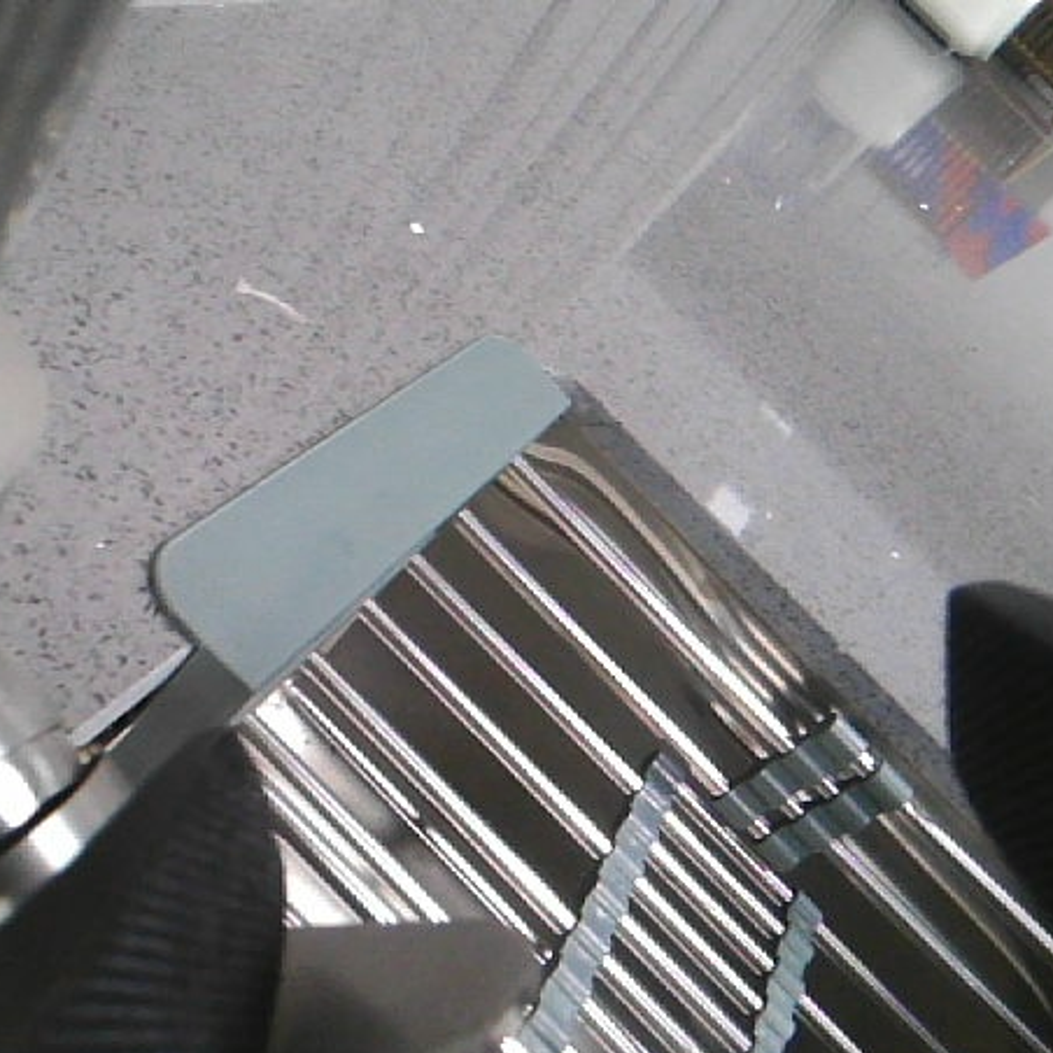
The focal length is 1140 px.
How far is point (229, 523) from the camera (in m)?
0.249
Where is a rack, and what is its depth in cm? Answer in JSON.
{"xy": [709, 769], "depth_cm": 38.4}
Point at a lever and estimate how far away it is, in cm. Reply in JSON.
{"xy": [418, 1005], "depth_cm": 10.8}
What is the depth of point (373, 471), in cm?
28.8
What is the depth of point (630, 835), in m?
0.358
